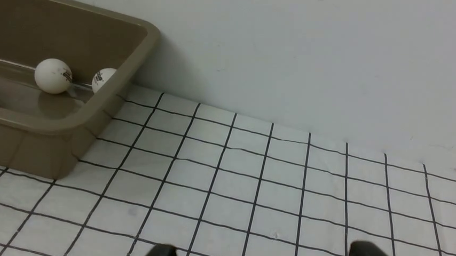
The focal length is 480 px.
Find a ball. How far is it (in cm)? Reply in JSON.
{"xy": [52, 73], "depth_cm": 53.7}
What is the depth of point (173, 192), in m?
0.481
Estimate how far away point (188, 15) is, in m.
0.542
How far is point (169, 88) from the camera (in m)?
0.607
